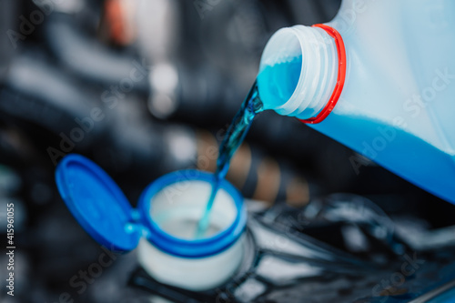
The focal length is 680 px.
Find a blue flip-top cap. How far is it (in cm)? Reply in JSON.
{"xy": [96, 203], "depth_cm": 36.6}
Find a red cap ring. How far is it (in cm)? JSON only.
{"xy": [338, 77], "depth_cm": 29.9}
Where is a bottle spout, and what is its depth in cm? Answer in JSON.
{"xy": [298, 71], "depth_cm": 32.2}
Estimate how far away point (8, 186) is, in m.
0.42
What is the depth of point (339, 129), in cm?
32.7
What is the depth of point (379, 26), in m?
0.32
